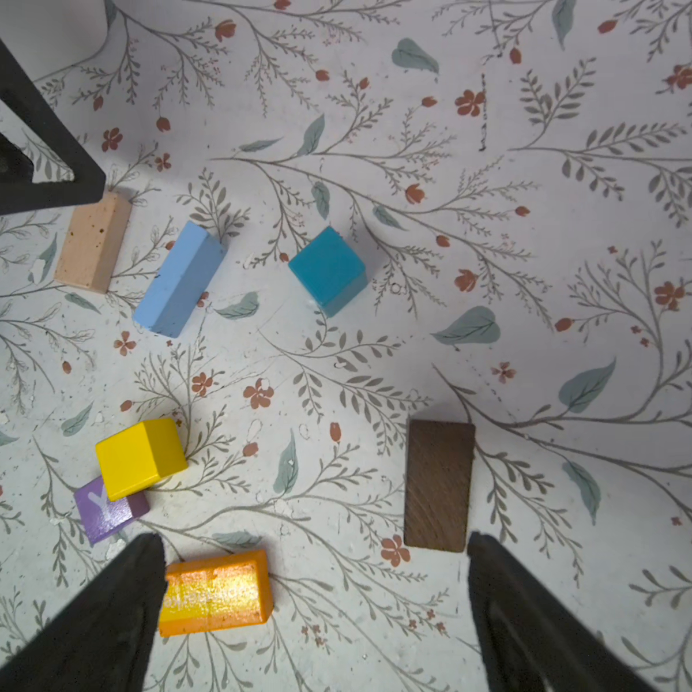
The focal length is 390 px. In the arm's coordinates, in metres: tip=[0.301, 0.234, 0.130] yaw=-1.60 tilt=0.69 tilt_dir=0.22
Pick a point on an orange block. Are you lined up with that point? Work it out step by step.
Orange block: pixel (218, 592)
Spot straight below the gripper: (356, 483)
Offset right in the picture ≈ -0.071 m
Offset up in the picture ≈ -0.049 m
Picture right, in the arm's axes = (cos(yaw), sin(yaw)) = (cos(-1.60), sin(-1.60)) = (-0.029, -1.000)
Picture up, in the arm's axes = (-sin(yaw), cos(yaw)) = (1.000, -0.029)
Move = offset right * picture right + offset up * picture up = -0.071 * (-0.029, -1.000) + (-0.049) * (1.000, -0.029) = (-0.047, 0.072) m
New position = tip + move = (0.301, 0.234) + (-0.047, 0.072) = (0.254, 0.306) m
Length of the move = sqrt((-0.047)^2 + 0.072^2) = 0.086 m
Lined up (within 0.02 m)? 0.086 >= 0.02, so no
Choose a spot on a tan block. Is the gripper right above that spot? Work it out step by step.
Tan block: pixel (98, 222)
Spot straight below the gripper: (356, 483)
Offset right in the picture ≈ -0.155 m
Offset up in the picture ≈ 0.147 m
Picture right, in the arm's axes = (cos(yaw), sin(yaw)) = (cos(-1.60), sin(-1.60)) = (-0.029, -1.000)
Picture up, in the arm's axes = (-sin(yaw), cos(yaw)) = (1.000, -0.029)
Move = offset right * picture right + offset up * picture up = -0.155 * (-0.029, -1.000) + 0.147 * (1.000, -0.029) = (0.151, 0.151) m
New position = tip + move = (0.301, 0.234) + (0.151, 0.151) = (0.452, 0.385) m
Length of the move = sqrt(0.151^2 + 0.151^2) = 0.214 m
Lined up (within 0.02 m)? 0.214 >= 0.02, so no
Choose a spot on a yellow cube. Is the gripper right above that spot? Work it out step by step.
Yellow cube: pixel (141, 455)
Spot straight below the gripper: (356, 483)
Offset right in the picture ≈ -0.107 m
Offset up in the picture ≈ 0.016 m
Picture right, in the arm's axes = (cos(yaw), sin(yaw)) = (cos(-1.60), sin(-1.60)) = (-0.029, -1.000)
Picture up, in the arm's axes = (-sin(yaw), cos(yaw)) = (1.000, -0.029)
Move = offset right * picture right + offset up * picture up = -0.107 * (-0.029, -1.000) + 0.016 * (1.000, -0.029) = (0.019, 0.107) m
New position = tip + move = (0.301, 0.234) + (0.019, 0.107) = (0.320, 0.341) m
Length of the move = sqrt(0.019^2 + 0.107^2) = 0.109 m
Lined up (within 0.02 m)? 0.109 >= 0.02, so no
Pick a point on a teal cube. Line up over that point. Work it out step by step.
Teal cube: pixel (326, 265)
Spot straight below the gripper: (356, 483)
Offset right in the picture ≈ -0.009 m
Offset up in the picture ≈ 0.103 m
Picture right, in the arm's axes = (cos(yaw), sin(yaw)) = (cos(-1.60), sin(-1.60)) = (-0.029, -1.000)
Picture up, in the arm's axes = (-sin(yaw), cos(yaw)) = (1.000, -0.029)
Move = offset right * picture right + offset up * picture up = -0.009 * (-0.029, -1.000) + 0.103 * (1.000, -0.029) = (0.103, 0.006) m
New position = tip + move = (0.301, 0.234) + (0.103, 0.006) = (0.404, 0.240) m
Length of the move = sqrt(0.103^2 + 0.006^2) = 0.103 m
Lined up already (within 0.02 m)? 0.103 >= 0.02, so no
